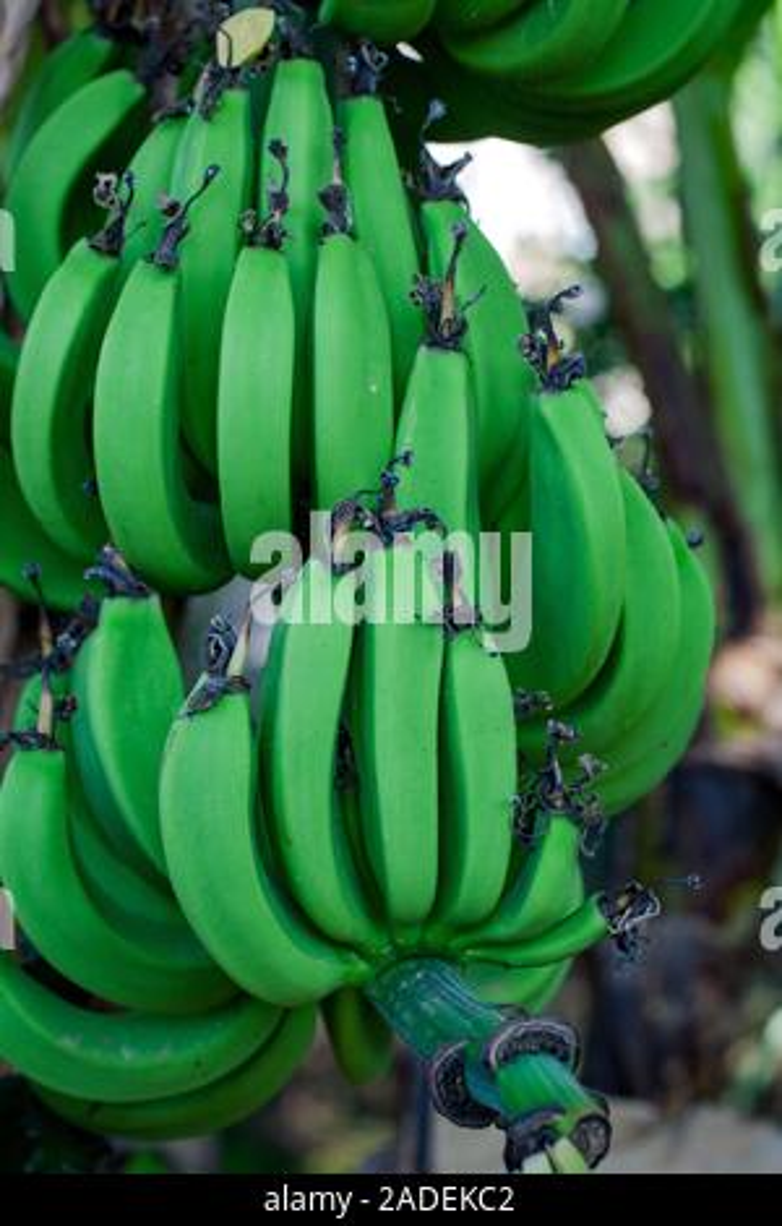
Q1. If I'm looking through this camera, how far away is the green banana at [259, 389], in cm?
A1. ~118.2 centimeters

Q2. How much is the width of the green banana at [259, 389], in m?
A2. ~0.029 meters

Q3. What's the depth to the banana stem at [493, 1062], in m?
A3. ~1.050 meters

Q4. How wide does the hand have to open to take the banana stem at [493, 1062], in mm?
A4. ~47 millimeters

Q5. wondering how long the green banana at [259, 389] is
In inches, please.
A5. ~7.2 inches

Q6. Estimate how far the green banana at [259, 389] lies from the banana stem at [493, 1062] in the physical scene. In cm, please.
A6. ~30.9 centimeters

